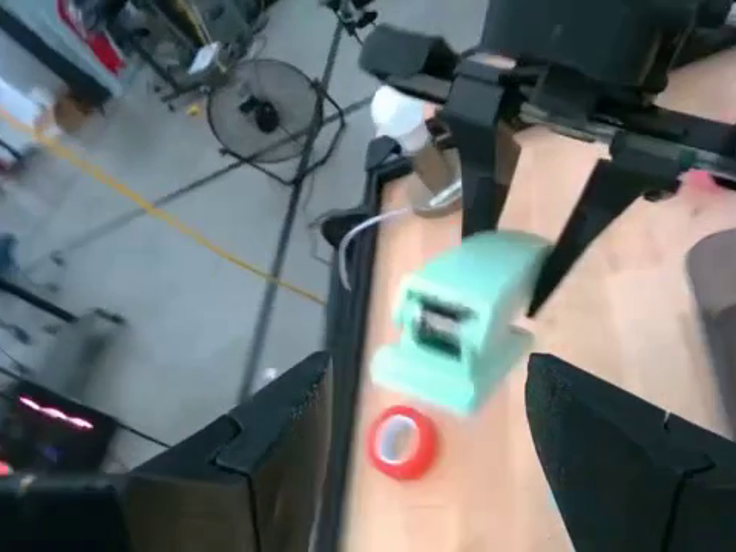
Query: Am I, at my fingertips, closer than 20 centimetres to the red tape roll located at column 400, row 442? (Y/N)
Result: N.
